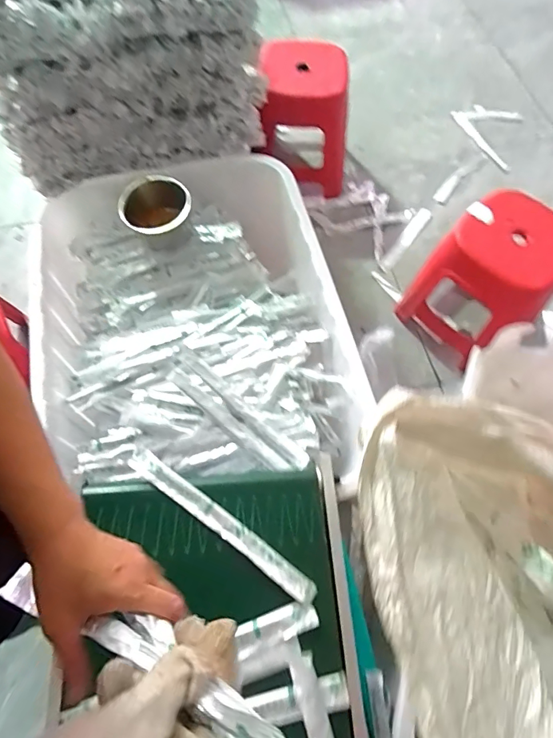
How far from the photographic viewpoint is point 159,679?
245 millimetres

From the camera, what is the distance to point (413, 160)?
57.14 inches

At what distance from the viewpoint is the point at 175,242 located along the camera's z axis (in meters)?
0.908

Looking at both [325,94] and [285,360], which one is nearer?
[285,360]

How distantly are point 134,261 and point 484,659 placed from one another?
83.8 cm

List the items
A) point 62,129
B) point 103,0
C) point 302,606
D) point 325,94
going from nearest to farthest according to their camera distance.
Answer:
point 302,606 < point 103,0 < point 62,129 < point 325,94

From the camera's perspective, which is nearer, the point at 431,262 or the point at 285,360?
the point at 285,360

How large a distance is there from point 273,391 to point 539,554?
46.9 cm

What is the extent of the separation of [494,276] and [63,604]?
95.8 cm

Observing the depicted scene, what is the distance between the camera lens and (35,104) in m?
0.877

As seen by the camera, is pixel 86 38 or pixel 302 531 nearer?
pixel 302 531

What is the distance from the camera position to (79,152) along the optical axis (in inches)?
40.22

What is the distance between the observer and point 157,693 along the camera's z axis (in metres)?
0.239

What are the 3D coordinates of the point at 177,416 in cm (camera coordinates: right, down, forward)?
(-16.9, 8.2, 75.2)

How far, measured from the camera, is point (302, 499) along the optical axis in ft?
1.944

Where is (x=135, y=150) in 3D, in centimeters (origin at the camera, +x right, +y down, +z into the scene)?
(-33.8, -52.3, 105.4)

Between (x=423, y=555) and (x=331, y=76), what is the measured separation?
1.270m

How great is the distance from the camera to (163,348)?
81.2cm

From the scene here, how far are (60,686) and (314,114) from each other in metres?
1.306

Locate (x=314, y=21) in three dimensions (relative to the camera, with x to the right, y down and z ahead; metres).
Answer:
(0.153, -1.397, 1.766)

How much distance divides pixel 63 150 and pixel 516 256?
104.1cm

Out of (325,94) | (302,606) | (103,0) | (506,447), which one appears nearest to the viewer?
(506,447)

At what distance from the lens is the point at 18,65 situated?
81.0 centimetres
